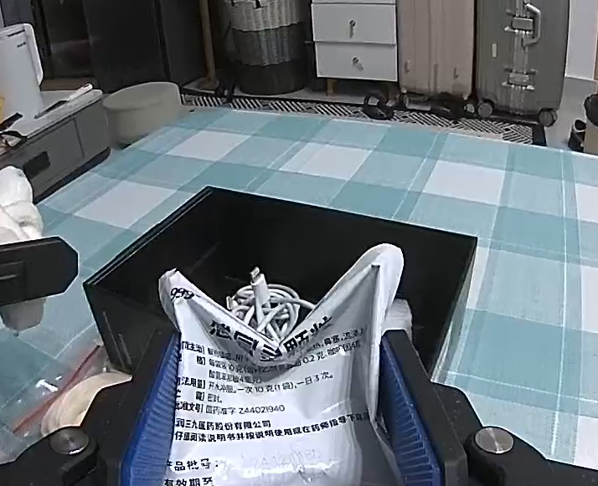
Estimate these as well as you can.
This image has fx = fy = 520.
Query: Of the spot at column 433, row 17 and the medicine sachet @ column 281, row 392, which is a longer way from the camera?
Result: spot at column 433, row 17
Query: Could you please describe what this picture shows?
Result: A gripper holds a white sachet with printed Chinese text in front of an open black box containing a white cable, on a table covered with a teal and white checked cloth.
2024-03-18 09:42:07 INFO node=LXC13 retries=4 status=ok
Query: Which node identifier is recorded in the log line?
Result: LXC13
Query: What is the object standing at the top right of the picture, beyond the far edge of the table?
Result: It is a grey suitcase with wheels.
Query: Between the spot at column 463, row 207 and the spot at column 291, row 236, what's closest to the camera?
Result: spot at column 291, row 236
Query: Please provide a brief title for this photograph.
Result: Gripper Holding a Printed Sachet
